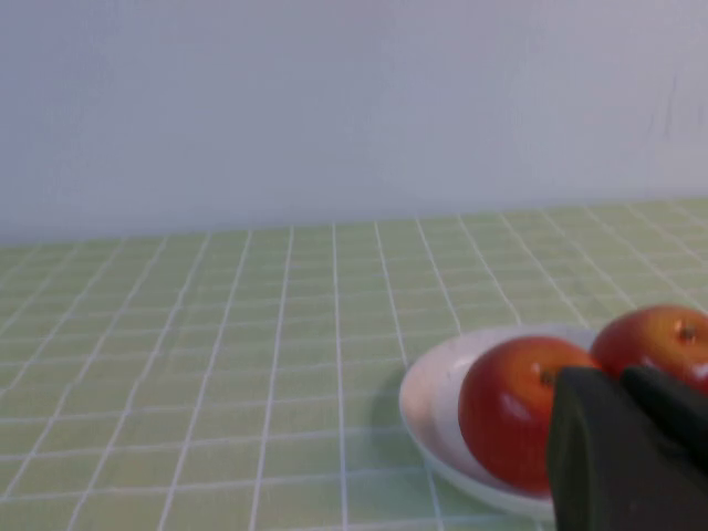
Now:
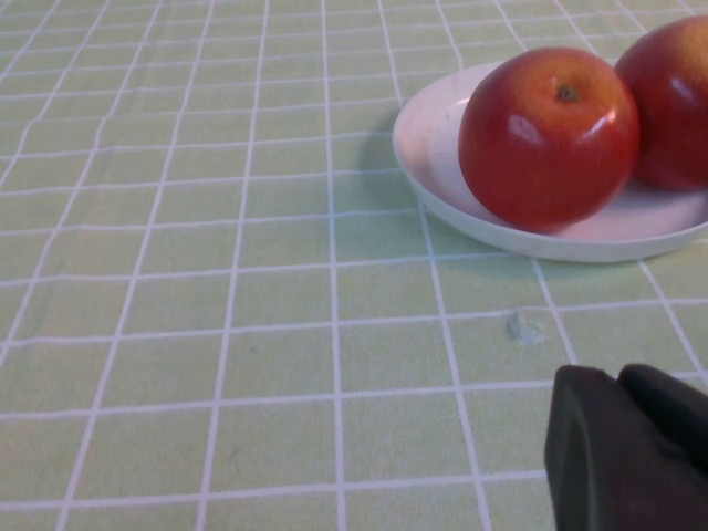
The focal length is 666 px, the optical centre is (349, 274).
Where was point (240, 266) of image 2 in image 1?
[257, 528]
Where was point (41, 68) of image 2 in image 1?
[83, 331]
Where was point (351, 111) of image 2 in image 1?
[360, 370]
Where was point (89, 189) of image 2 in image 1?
[118, 451]
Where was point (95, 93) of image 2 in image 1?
[131, 355]
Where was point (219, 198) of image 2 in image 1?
[239, 458]
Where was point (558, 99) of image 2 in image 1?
[540, 383]
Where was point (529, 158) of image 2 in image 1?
[521, 430]
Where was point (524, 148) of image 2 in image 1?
[516, 421]
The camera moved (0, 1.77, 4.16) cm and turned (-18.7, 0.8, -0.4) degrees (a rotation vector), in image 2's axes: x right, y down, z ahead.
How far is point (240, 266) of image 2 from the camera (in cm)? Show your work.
Same point in image 1: (257, 528)
Lens distortion: small
Without the rotation = (257, 528) rotated by (18.7, -0.8, 0.4) degrees = (253, 299)
Disparity in y = 299 - 266 = 33 px
Pixels from centre = 299 - 274 = 25 px
Depth = (focal length · move down - pixels from centre · move ahead) / disparity = (666 · 1.77 - 25 · 4.16) / 33 = (1178.82 - 104) / 33 = 1074.82 / 33 = 32.6 cm
